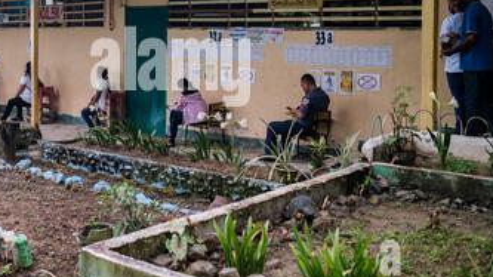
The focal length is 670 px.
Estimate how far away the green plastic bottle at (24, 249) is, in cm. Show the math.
Edge pixels: (21, 234), (26, 268)
Real span ≈ 25.9 cm
Span in pixels = √((26 − 21)² + (268 − 234)²) = 34 px
Depth = focal length × real span ÷ span in pixels = 670 × 25.9 ÷ 34 = 510.4 cm
